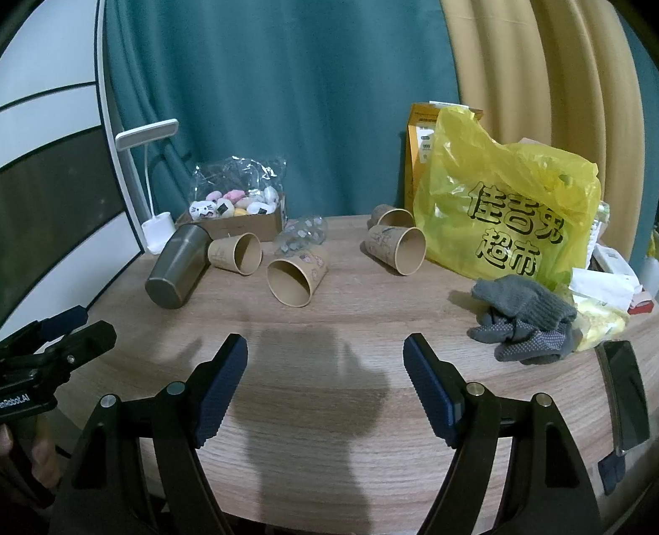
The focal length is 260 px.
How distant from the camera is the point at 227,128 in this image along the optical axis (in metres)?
0.49

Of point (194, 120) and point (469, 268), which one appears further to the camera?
point (194, 120)

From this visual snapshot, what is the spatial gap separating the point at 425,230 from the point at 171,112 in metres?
0.63

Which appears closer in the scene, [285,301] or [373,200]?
[285,301]

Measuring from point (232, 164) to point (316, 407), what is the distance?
0.51 m

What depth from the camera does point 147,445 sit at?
17.6 centimetres

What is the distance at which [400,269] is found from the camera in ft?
1.27

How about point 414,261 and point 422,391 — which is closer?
point 422,391

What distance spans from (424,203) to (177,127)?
54.6 cm

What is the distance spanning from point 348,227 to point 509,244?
33.4 centimetres

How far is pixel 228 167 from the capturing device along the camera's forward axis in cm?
51.6

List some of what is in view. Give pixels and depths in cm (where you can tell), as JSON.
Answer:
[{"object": "wooden table", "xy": [329, 412], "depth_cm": 22.2}, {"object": "paper cup", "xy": [296, 276]}, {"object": "yellow bag", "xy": [505, 219], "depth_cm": 31.4}]

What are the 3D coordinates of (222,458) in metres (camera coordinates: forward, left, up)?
(0.180, 0.101, -0.181)

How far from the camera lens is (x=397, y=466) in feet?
0.55

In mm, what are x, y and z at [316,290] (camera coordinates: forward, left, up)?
(383, 19, -34)

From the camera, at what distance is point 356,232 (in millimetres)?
528

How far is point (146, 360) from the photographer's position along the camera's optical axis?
0.917 ft

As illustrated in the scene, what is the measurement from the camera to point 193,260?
40.0cm
